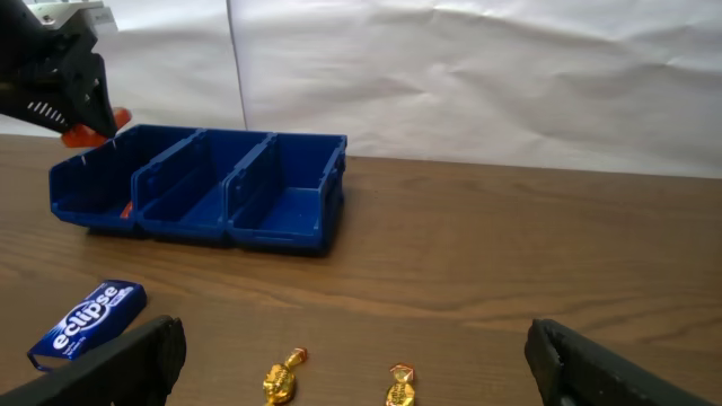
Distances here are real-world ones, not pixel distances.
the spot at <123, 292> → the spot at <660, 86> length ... 688 mm.
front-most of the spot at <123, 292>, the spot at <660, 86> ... The spot at <123, 292>.
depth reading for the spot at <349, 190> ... 520 mm.
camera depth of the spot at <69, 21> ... 308 mm.
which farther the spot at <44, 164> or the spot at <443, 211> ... The spot at <44, 164>.
